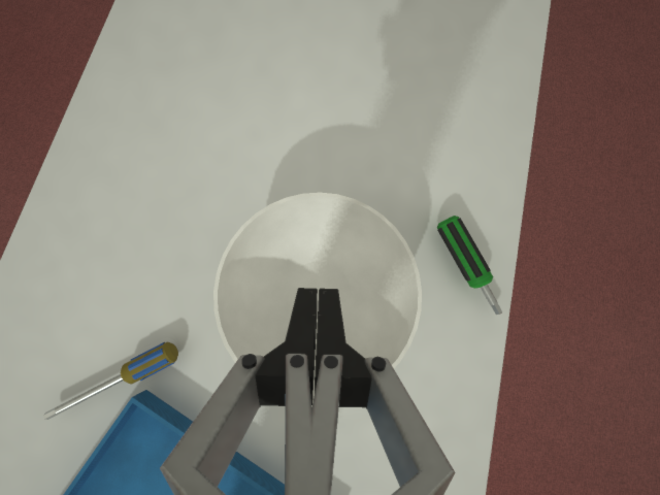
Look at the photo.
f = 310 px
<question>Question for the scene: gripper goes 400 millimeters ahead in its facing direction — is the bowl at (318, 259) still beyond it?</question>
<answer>no</answer>
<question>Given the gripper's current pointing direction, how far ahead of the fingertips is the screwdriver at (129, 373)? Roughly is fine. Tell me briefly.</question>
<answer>Looks like 66 millimeters.</answer>
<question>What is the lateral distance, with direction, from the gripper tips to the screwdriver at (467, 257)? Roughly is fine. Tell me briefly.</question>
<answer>It's 137 millimeters right.</answer>
